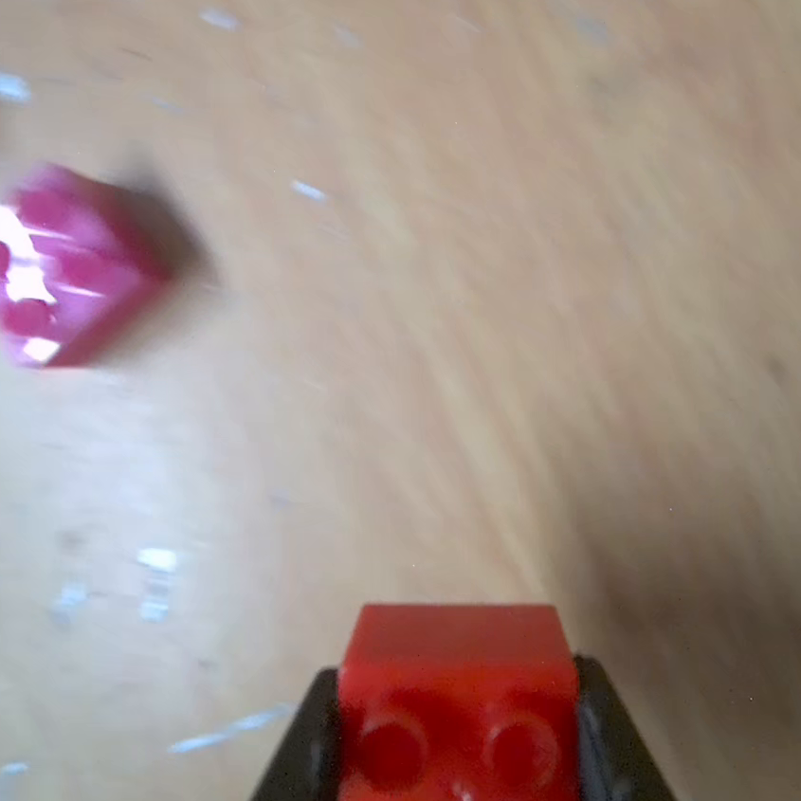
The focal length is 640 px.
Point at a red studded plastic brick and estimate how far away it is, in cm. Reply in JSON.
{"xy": [454, 681], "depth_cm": 7.5}
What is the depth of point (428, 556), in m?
0.149
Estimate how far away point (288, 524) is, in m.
0.152
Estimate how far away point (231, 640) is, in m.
0.152
